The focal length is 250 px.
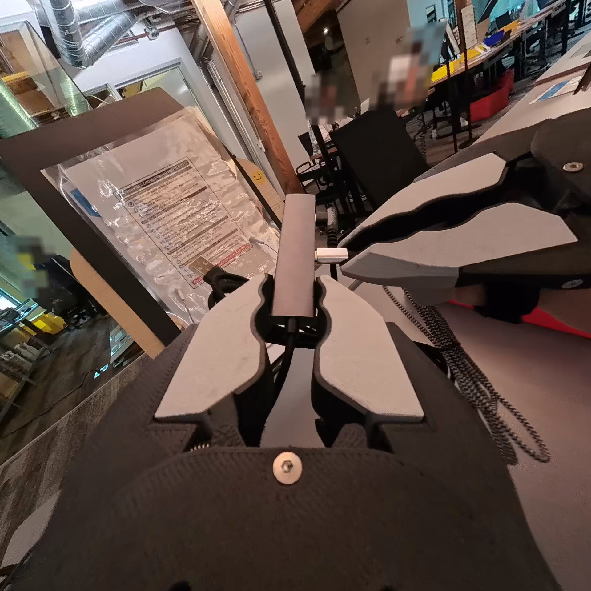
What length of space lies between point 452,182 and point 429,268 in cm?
5.4

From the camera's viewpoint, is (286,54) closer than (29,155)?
No

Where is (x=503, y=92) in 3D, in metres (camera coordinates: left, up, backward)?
(-2.790, 2.732, -3.332)

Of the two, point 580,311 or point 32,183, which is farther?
point 32,183

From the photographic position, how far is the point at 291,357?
115mm

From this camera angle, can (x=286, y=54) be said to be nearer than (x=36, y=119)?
Yes

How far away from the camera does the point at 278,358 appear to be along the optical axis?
1.601 feet

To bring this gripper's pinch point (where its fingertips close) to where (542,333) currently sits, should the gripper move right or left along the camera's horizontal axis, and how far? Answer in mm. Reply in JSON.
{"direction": "right", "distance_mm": 313}

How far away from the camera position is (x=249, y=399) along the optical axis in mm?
69

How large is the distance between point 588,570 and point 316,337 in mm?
266

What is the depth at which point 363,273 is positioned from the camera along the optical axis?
13.2 cm

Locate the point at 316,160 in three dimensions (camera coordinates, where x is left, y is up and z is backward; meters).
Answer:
(-0.238, 1.504, -2.763)

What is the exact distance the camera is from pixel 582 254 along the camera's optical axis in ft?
0.302

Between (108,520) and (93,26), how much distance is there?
13.173ft

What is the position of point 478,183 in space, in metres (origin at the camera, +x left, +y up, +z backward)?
(-0.090, 0.055, -0.123)

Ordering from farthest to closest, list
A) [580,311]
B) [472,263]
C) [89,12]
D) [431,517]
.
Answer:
[89,12] > [580,311] > [472,263] > [431,517]

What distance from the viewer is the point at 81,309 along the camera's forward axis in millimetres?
4615

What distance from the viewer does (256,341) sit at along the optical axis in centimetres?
8.5

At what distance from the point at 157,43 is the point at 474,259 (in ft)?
15.185

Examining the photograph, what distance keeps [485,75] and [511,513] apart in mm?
5368

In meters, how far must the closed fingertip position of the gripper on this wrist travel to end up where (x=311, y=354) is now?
0.340

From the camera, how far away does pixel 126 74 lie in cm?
295.5

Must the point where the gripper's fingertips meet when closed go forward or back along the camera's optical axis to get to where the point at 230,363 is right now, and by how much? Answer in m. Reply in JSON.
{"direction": "back", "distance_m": 0.067}

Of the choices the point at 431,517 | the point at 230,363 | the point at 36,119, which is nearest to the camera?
the point at 431,517

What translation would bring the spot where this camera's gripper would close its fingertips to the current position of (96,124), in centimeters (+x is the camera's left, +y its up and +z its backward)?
(32.9, 27.4, -26.5)

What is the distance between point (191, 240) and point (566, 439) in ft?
1.671

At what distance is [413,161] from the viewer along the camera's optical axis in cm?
110.7
